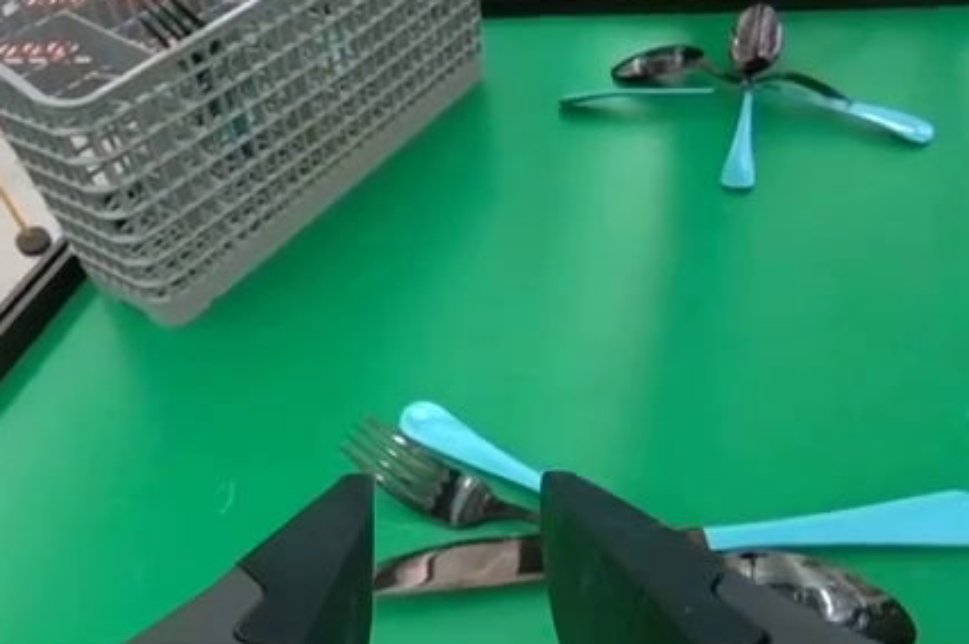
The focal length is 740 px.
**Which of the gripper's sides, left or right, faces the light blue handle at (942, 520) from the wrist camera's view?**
Right.

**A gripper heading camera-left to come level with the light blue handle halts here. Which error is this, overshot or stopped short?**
Overshot.

